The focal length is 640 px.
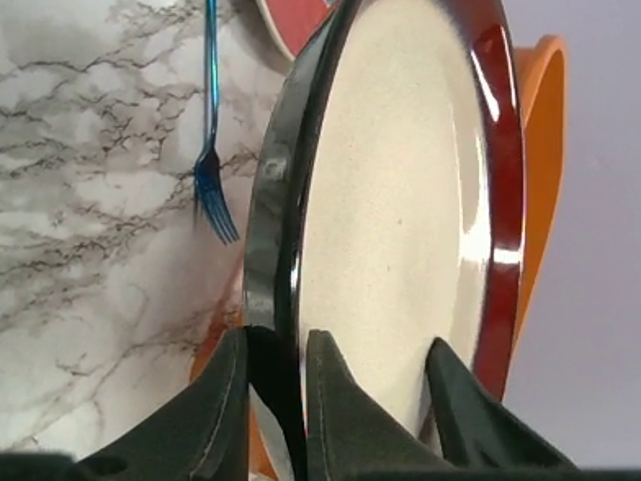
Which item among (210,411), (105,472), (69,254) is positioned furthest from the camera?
(69,254)

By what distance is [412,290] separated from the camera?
8.86 inches

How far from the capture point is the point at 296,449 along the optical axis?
0.425ft

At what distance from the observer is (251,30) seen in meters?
0.417

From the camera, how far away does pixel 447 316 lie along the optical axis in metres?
0.257

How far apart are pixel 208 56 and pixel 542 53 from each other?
218mm

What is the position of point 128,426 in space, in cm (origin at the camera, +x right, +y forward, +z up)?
(-11.8, 38.8, -11.4)

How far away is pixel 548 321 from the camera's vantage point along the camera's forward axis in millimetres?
722

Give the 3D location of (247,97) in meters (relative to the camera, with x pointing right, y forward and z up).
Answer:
(-0.048, 0.428, 0.095)

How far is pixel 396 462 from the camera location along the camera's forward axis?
0.076m

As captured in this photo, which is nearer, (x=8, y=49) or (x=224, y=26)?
(x=8, y=49)

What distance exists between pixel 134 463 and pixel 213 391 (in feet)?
0.098

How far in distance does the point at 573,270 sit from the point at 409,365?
1.785 ft

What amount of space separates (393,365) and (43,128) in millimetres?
192

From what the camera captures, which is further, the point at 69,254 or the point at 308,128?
the point at 69,254

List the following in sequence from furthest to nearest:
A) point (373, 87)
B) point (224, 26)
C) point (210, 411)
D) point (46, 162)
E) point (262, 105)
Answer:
point (262, 105) → point (224, 26) → point (46, 162) → point (373, 87) → point (210, 411)

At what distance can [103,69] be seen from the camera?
31.5cm

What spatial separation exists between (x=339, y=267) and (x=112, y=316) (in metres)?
0.218

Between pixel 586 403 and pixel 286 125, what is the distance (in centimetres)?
67.6

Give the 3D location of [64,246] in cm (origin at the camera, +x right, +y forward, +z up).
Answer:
(-12.7, 31.5, -0.3)

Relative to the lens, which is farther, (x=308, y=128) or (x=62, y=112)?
(x=62, y=112)

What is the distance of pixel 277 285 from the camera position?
129 millimetres

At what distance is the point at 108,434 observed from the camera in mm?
374
